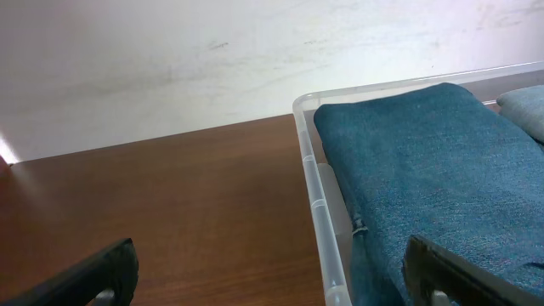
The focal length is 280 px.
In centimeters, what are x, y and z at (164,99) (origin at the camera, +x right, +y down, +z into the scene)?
(-23.3, -11.5, 58.9)

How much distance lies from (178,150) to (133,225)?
20.3cm

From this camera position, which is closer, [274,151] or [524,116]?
[524,116]

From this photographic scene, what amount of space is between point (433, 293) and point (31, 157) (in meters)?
0.810

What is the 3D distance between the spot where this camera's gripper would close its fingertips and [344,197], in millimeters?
122

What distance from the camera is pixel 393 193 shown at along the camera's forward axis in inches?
7.00

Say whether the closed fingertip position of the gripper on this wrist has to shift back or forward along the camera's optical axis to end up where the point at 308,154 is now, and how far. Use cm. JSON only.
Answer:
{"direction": "forward", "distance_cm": 11.8}

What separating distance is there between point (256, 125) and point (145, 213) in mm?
292

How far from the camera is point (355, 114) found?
252 mm

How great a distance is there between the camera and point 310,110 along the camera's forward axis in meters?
0.299

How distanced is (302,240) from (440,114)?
18.9 cm

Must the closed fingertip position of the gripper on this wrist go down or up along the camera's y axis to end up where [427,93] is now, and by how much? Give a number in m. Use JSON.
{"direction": "up", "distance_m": 0.093}

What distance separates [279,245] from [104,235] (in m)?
0.243

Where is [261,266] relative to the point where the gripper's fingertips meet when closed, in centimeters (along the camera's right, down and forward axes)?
(-1.1, 8.5, 19.4)

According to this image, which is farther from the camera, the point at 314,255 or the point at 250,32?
the point at 250,32

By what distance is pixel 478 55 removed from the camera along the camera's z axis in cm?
60.7

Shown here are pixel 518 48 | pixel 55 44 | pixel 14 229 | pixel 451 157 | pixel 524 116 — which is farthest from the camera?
pixel 518 48

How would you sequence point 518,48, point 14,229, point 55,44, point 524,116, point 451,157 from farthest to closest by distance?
point 518,48 > point 55,44 > point 14,229 > point 524,116 > point 451,157

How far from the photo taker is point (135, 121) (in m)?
0.605

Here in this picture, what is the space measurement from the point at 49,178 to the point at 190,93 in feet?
1.053

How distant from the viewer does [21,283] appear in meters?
0.318

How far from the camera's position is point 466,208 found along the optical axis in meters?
0.172

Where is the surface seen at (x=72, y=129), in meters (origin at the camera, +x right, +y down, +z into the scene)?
(-0.441, -0.053, 0.601)

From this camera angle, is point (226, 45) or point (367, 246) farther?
point (226, 45)

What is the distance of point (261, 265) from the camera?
0.289m

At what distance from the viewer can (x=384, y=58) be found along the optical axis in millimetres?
590

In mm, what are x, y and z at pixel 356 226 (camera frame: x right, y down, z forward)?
(55, 48, 182)
